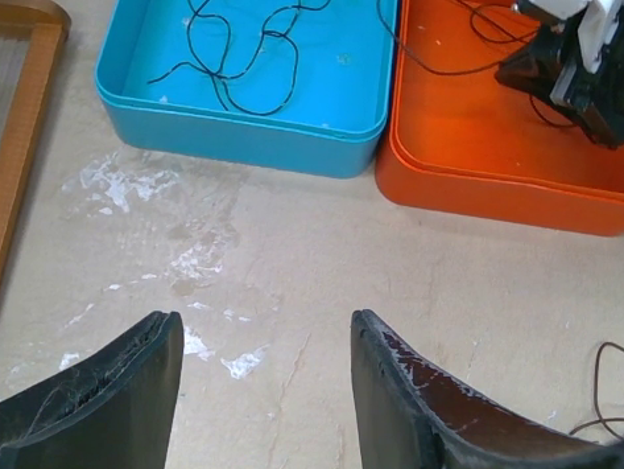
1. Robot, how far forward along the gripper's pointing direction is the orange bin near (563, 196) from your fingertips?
6.5 in in the pointing direction.
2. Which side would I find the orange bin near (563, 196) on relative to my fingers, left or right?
Right, no doubt.
